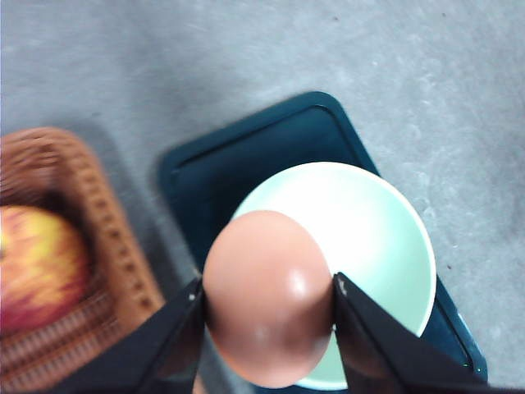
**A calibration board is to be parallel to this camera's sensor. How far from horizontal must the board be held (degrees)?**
14°

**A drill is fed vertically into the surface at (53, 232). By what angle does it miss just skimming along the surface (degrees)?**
25°

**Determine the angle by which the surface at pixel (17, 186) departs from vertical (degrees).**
23°

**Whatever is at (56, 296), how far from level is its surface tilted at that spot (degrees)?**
71°

